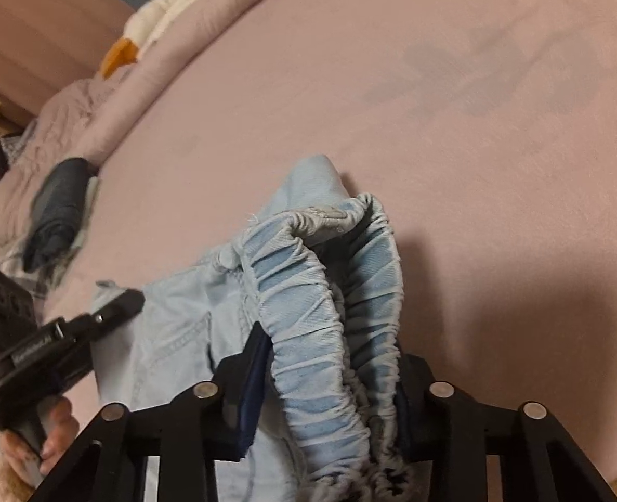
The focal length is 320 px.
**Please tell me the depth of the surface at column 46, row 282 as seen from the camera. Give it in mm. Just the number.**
579

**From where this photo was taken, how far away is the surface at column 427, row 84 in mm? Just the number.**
160

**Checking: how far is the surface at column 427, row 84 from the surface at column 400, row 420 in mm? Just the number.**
172

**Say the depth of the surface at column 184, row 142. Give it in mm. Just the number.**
330

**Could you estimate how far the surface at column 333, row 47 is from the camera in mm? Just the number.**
230

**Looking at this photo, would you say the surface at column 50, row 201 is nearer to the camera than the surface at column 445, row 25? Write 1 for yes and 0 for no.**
0

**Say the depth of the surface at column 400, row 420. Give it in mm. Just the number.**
75

